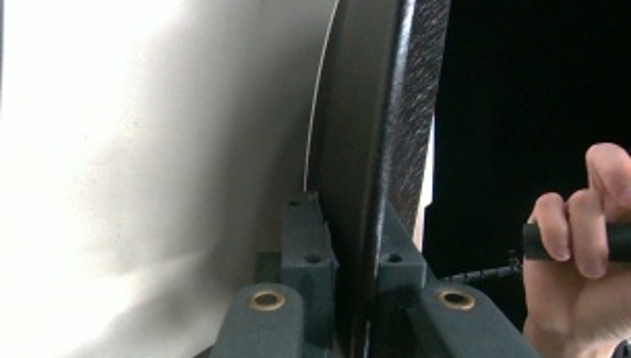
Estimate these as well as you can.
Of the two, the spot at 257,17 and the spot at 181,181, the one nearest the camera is the spot at 181,181.
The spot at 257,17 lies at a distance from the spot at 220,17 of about 2 cm.
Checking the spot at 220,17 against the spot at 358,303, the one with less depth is the spot at 358,303.
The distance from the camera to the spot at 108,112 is 8 cm.
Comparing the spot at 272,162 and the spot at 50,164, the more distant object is the spot at 272,162.
